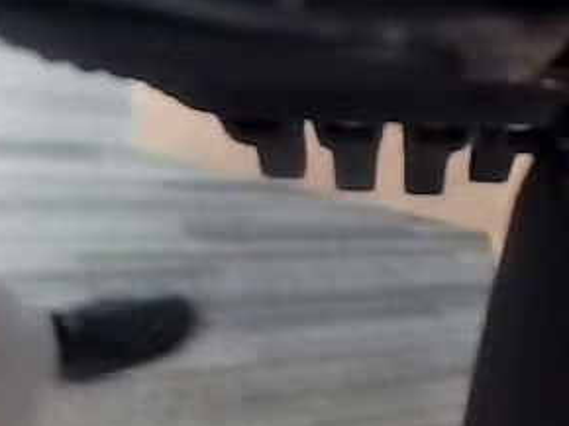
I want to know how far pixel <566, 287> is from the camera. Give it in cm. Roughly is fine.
5
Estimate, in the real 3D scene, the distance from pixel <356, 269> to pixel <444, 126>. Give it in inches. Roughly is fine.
23
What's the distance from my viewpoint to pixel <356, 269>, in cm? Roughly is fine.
66
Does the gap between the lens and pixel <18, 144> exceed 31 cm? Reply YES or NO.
YES
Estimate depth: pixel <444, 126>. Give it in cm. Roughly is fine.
8
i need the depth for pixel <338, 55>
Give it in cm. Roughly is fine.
6
